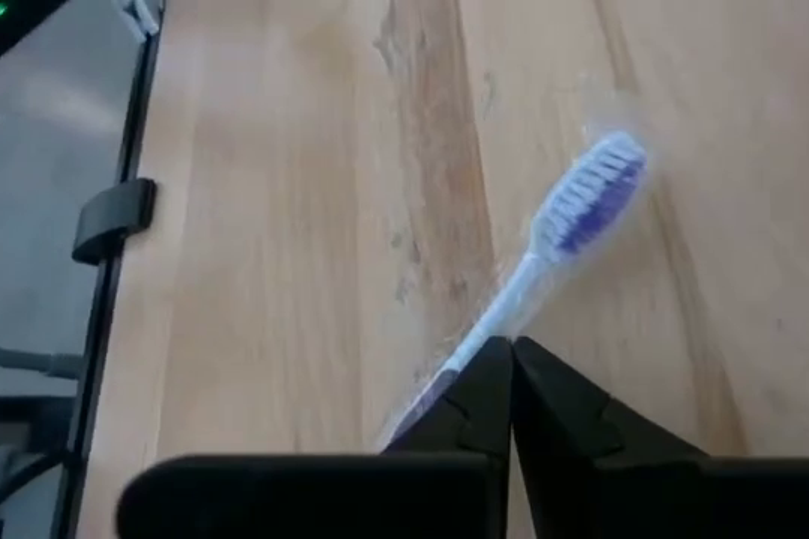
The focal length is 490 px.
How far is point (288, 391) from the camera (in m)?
0.155
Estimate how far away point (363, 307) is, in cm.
15.0
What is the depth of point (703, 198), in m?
0.113
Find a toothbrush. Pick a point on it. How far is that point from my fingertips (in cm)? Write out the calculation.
Where the fingertips would meet: pixel (507, 354), depth ≈ 10.9 cm
Toothbrush: pixel (586, 202), depth ≈ 12.4 cm
Forward = object depth − fingertip depth = 12.4 − 10.9 = 1.5 cm
Right of the fingertips ≈ 2.2 cm
Down from the fingertips ≈ -3.6 cm
Distance = √(forward² + right² + down²) = √(1.5² + 2.2² + (-3.6)²) = 4.5 cm
